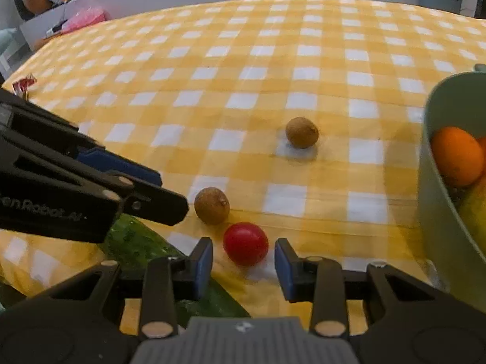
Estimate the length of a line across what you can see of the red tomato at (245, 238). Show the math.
Physical size ≈ 3.0 cm
Opposite edges: (245, 222), (245, 267)
Apparent size = 267 − 222 = 45 px
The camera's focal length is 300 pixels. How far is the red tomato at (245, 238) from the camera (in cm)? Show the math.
Depth = focal length × physical size / apparent size = 300 × 3.0 / 45 = 20.0 cm
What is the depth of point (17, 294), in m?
0.208
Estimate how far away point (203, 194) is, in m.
0.209
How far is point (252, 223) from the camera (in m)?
0.212
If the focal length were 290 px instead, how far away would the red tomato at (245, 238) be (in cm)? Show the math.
Depth = focal length × physical size / apparent size = 290 × 3.0 / 45 = 19.3 cm
